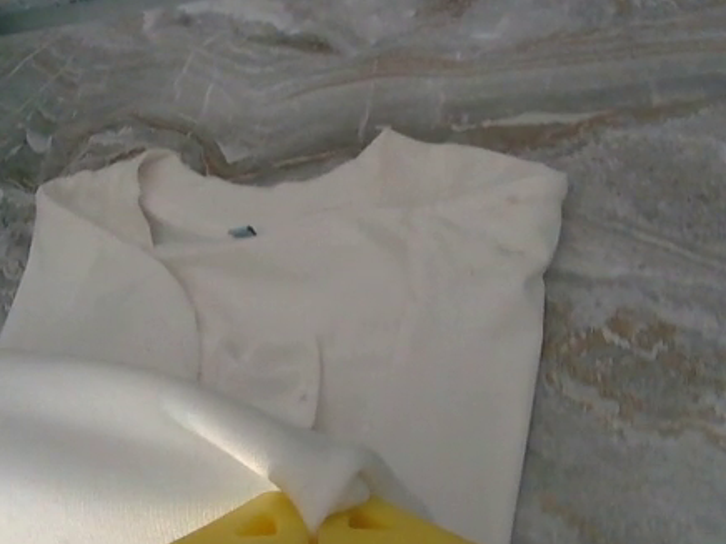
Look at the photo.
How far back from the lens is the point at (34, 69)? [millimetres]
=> 456 mm
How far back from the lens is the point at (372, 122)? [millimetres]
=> 342 mm
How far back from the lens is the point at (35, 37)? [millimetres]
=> 469 mm
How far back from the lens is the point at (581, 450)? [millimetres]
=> 253 mm
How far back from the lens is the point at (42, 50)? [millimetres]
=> 461 mm
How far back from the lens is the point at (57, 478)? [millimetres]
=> 109 mm
